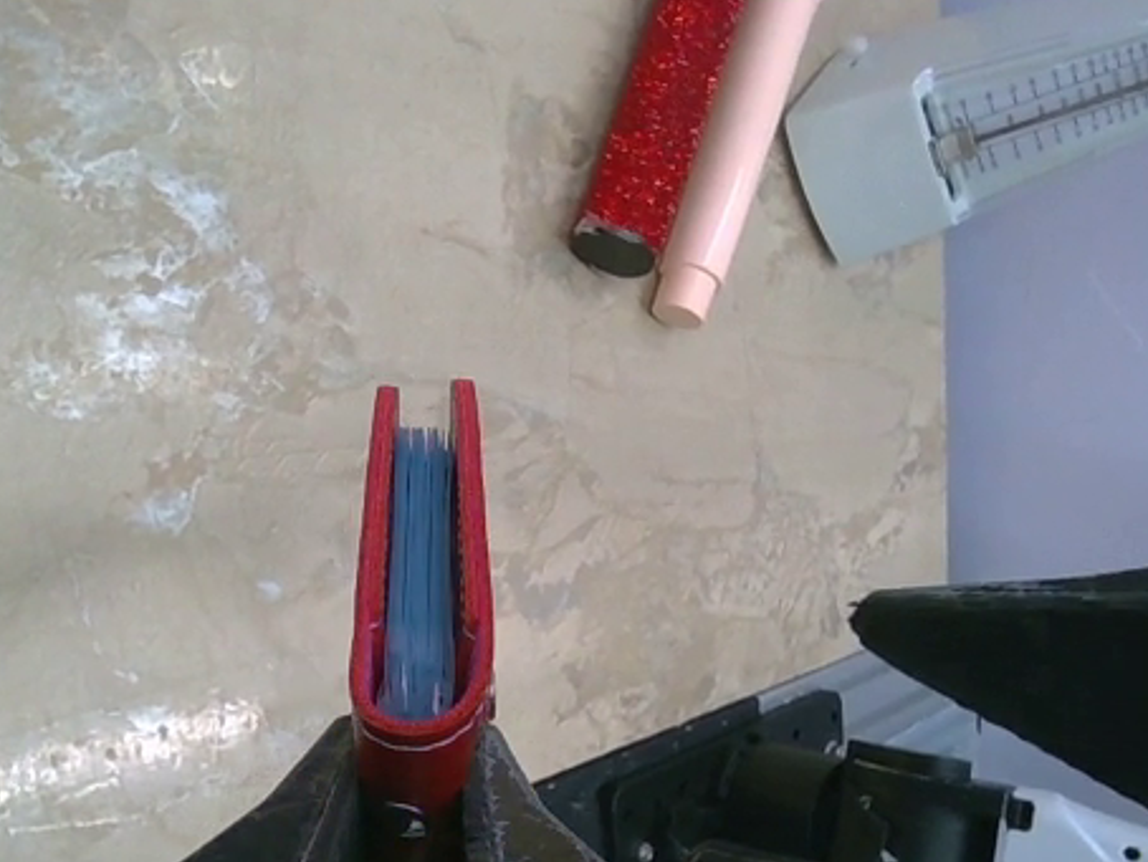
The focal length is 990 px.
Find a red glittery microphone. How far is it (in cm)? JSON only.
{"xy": [620, 233], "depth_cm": 40.6}
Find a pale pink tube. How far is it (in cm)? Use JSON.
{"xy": [744, 150], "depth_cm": 45.2}
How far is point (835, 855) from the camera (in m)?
0.45
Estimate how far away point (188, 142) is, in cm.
32.0
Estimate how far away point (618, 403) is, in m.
0.46
